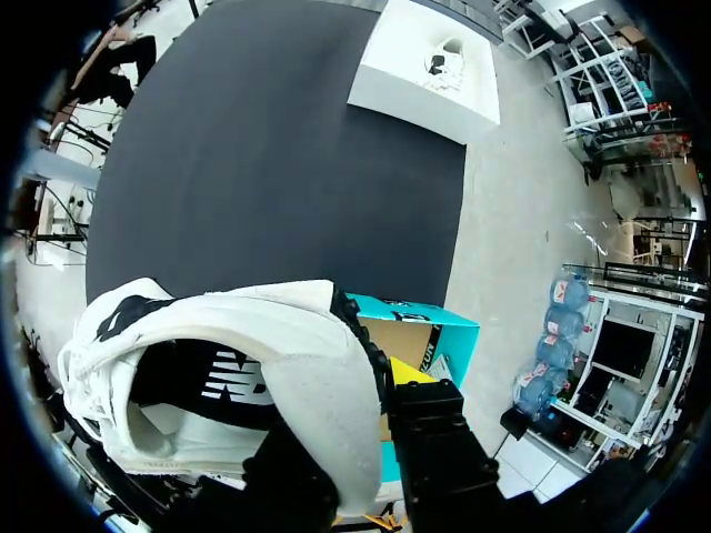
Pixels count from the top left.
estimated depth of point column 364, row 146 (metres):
0.436
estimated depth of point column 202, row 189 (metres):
0.356
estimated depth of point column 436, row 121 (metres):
0.423
